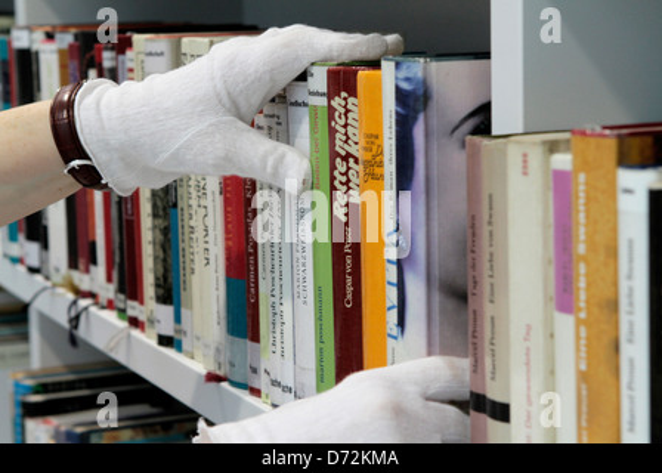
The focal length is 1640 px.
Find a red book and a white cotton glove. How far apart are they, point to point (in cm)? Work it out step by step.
Red book: pixel (345, 219), depth ≈ 101.9 cm
White cotton glove: pixel (210, 111), depth ≈ 107.4 cm
Gap in the image plane ≈ 11.3 cm
Depth gap = 107.4 - 101.9 = 5.5 cm
Total distance = √(gap in the image plane² + depth gap²) = √(11.3² + 5.5²) = 12.6 cm
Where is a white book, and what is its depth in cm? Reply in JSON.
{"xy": [303, 250], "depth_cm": 105.9}
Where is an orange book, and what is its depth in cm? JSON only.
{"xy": [373, 220], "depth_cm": 99.9}
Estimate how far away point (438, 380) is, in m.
0.936
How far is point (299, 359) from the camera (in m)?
1.081
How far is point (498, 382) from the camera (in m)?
0.879
